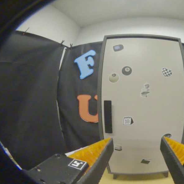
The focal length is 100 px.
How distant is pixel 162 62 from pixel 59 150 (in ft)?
4.346

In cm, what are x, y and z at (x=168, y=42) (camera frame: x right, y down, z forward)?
(33.3, -30.5, 33.2)

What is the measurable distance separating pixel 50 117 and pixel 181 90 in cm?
115.6

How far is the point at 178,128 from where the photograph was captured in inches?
11.06

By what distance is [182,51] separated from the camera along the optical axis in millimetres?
295

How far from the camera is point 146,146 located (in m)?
0.336

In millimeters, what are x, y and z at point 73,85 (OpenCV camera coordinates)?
(-222, -91, 1134)

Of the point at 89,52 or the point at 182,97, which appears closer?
the point at 182,97

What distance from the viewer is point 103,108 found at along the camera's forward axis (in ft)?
1.409

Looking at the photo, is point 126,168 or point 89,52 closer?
point 126,168

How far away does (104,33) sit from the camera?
4.719 feet

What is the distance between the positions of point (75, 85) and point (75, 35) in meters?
1.336

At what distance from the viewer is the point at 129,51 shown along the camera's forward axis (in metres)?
0.410

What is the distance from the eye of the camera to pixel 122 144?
383 millimetres

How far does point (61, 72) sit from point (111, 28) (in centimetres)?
117.9

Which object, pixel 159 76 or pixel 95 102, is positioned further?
pixel 95 102

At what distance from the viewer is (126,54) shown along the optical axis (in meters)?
0.415

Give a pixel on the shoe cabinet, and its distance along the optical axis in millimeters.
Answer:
[144, 105], 359 millimeters
